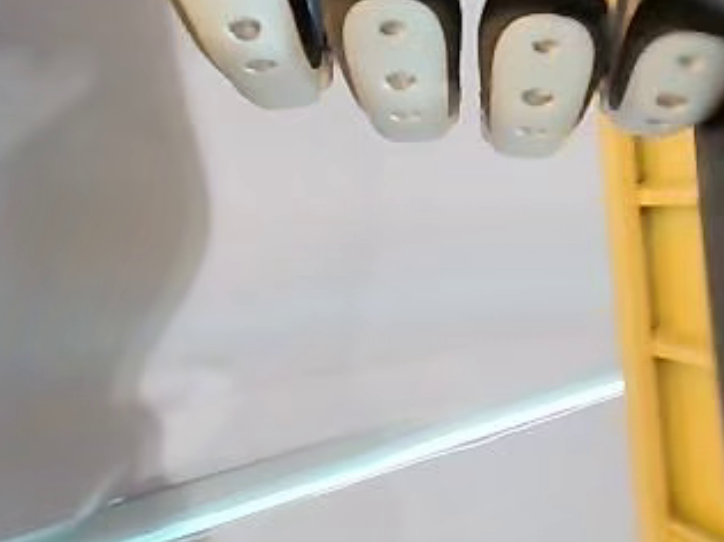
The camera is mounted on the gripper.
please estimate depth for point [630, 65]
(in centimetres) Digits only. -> 8.5
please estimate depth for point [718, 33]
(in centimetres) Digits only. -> 7.6
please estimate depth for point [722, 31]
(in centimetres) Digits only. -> 7.5
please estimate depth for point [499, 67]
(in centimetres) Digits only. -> 8.9
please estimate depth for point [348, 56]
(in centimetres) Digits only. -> 9.5
